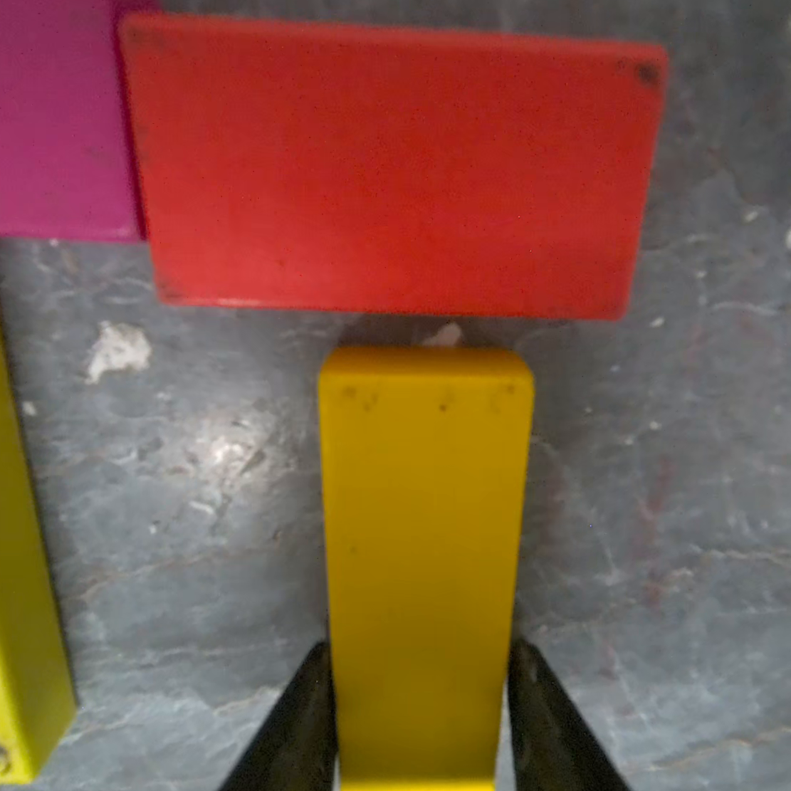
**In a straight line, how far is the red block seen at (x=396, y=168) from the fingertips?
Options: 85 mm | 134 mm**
85 mm

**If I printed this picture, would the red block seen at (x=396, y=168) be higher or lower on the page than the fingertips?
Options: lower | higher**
higher

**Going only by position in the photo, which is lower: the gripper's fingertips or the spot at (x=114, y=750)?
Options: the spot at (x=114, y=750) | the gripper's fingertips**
the spot at (x=114, y=750)

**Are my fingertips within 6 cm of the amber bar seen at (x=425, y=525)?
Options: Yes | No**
Yes

